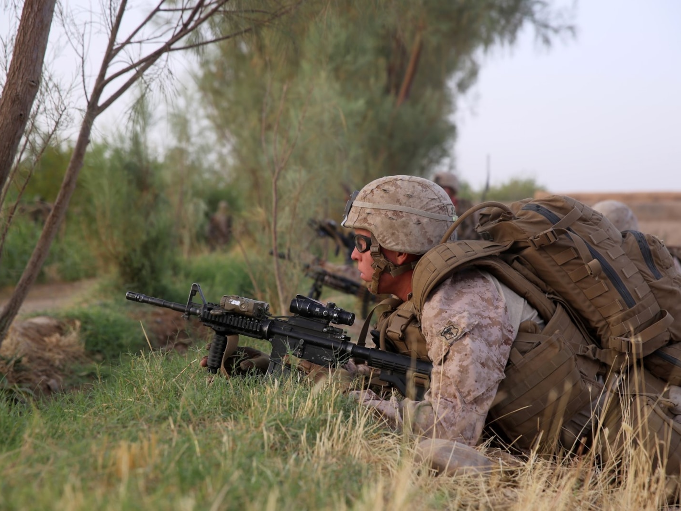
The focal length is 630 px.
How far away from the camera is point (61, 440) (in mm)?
2107

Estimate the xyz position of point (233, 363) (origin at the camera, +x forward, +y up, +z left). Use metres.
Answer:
(3.14, -0.54, 0.53)

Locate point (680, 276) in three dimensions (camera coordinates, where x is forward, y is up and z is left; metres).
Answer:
(3.00, -0.10, -1.63)

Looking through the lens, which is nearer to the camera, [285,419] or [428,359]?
[285,419]

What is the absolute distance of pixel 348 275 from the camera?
695cm

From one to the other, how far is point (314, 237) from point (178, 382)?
4408 millimetres

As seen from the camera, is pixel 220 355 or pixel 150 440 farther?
pixel 220 355

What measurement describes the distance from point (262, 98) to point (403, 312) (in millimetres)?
10496

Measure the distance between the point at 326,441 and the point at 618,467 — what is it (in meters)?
1.35

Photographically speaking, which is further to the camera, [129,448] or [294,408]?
[294,408]

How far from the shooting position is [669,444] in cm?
257

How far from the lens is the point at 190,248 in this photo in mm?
12553

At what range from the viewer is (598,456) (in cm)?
274

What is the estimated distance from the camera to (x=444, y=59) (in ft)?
46.1

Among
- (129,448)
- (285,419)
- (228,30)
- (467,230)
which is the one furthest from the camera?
(467,230)

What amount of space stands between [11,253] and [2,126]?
718 cm

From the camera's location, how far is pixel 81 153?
4108 mm

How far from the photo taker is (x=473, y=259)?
2.62 meters

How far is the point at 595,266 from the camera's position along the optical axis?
8.77 feet

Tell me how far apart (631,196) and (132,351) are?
36.7 ft

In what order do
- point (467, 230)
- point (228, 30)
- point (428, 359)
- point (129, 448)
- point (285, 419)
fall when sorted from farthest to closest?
point (467, 230) > point (228, 30) > point (428, 359) > point (285, 419) > point (129, 448)

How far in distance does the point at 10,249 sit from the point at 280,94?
484 cm

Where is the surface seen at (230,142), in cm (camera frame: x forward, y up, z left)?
(1090, 196, 191)
